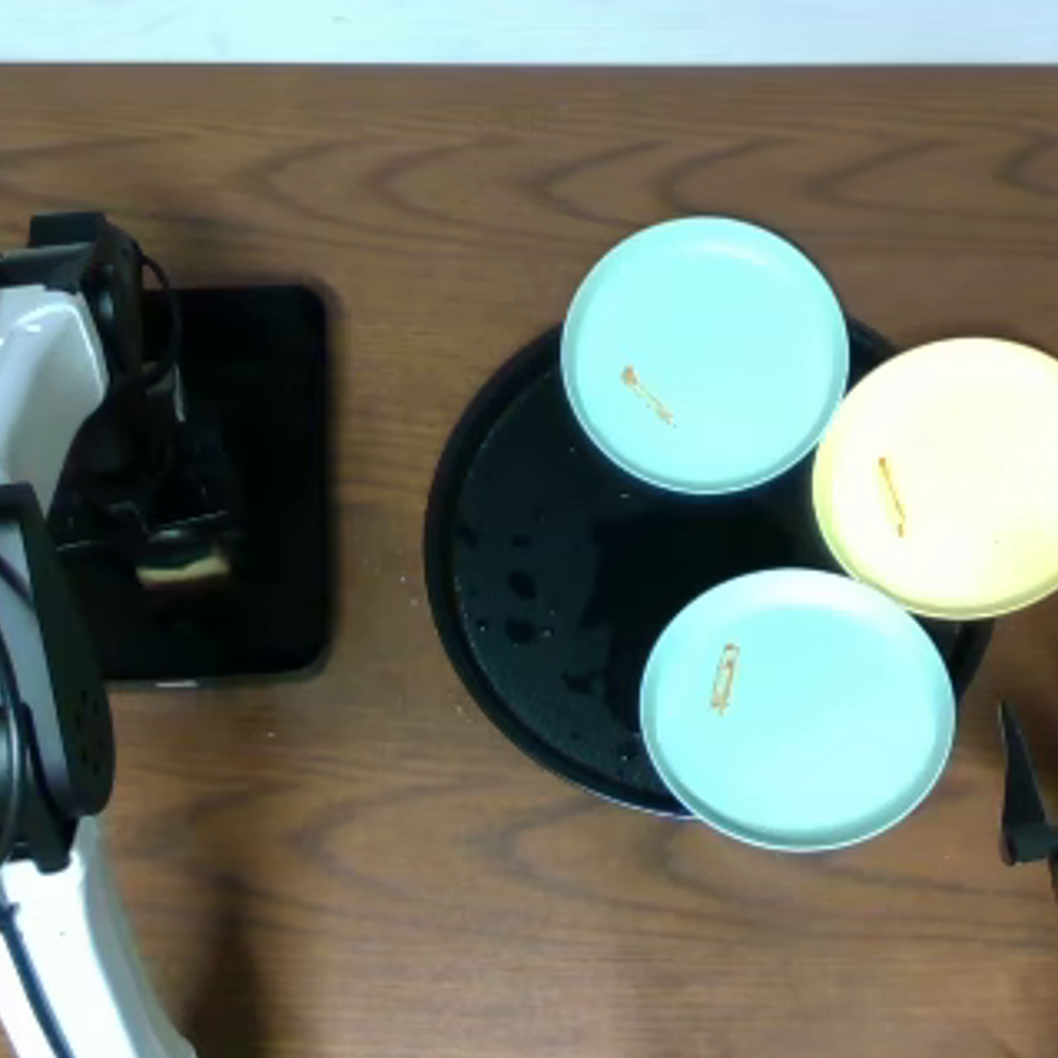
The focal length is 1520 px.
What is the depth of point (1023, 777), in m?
0.721
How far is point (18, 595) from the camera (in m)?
0.521
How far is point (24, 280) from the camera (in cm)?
68.8
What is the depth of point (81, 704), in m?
0.559
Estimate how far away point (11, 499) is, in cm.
52.8
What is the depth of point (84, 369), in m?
0.678
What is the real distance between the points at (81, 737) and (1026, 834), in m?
0.422
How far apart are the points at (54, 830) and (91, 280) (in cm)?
28.1
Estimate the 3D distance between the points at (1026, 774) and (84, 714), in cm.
43.1
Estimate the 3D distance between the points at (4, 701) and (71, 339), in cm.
20.6
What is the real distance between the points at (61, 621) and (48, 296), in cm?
19.5
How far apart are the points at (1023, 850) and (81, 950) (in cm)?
42.1
